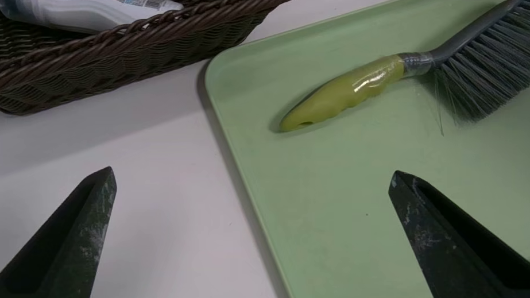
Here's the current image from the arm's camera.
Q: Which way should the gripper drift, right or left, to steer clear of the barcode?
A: right
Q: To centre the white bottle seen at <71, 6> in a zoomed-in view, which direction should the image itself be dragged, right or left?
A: right
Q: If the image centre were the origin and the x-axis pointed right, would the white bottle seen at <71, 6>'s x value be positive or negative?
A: negative
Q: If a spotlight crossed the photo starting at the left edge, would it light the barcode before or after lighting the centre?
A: before
